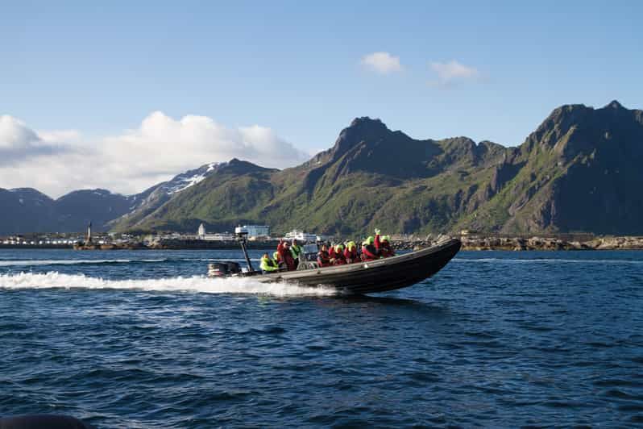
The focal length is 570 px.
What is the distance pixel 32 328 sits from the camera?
20.0 metres

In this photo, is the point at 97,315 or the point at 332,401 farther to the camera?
the point at 97,315

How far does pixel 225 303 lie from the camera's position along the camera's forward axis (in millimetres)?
27188

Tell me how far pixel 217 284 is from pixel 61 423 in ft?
90.8

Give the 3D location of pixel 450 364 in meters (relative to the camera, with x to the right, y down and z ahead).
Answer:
(3.25, 3.78, 14.45)

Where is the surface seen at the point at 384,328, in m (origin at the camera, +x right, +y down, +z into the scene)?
(2.20, 3.96, 19.94)

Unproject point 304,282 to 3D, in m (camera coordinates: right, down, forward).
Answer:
(-0.87, 3.43, 28.91)

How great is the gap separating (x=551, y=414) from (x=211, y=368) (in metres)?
7.80

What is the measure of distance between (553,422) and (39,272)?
56643 millimetres

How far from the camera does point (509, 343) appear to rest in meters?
17.0

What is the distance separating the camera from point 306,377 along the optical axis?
523 inches

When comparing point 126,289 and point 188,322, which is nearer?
point 188,322

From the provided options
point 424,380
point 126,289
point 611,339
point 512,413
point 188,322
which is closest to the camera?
point 512,413

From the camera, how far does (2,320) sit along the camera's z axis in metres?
22.1

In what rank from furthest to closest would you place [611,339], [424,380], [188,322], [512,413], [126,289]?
1. [126,289]
2. [188,322]
3. [611,339]
4. [424,380]
5. [512,413]

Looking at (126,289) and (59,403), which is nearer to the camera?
(59,403)

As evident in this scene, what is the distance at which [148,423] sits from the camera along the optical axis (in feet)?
33.1

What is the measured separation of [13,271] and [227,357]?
53.8 metres

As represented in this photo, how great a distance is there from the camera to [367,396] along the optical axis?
38.8 feet

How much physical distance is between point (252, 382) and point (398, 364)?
3886mm

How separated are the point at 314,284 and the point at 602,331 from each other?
1350cm

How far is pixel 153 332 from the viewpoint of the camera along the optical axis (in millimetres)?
19203

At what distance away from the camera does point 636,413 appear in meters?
10.6
